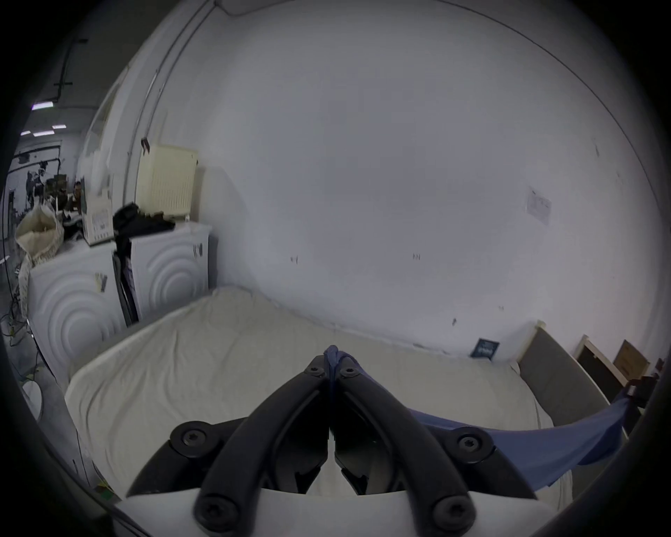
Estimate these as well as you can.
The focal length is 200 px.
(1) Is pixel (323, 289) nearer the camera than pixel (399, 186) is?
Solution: No
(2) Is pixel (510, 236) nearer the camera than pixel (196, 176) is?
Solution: Yes
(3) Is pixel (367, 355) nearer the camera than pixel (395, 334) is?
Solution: Yes
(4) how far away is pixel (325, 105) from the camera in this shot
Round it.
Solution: Maybe 0.86m.
